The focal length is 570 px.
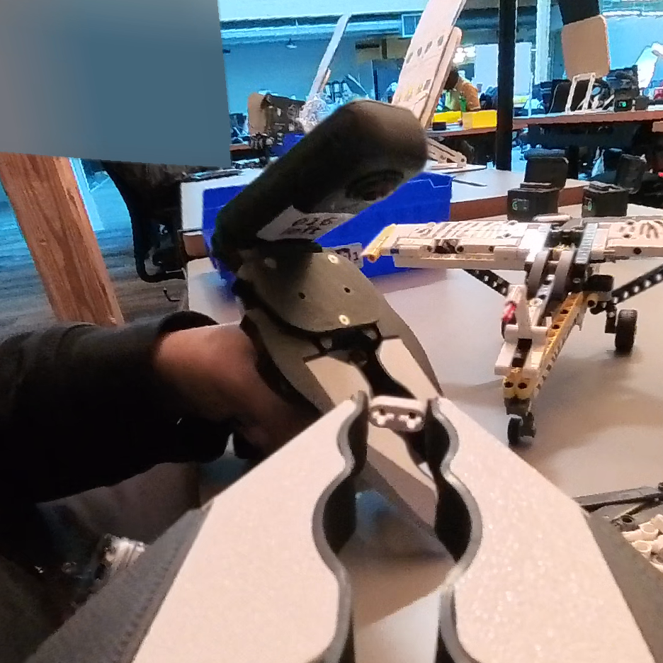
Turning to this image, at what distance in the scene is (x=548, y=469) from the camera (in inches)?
11.62

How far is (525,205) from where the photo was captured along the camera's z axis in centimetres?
93.5

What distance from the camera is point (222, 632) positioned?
0.07m

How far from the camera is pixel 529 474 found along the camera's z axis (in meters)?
0.10

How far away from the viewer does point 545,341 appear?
0.32m

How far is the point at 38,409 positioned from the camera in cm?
37.1

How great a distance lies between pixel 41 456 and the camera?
37.6cm

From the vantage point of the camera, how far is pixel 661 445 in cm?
30.1

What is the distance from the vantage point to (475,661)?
0.06 m
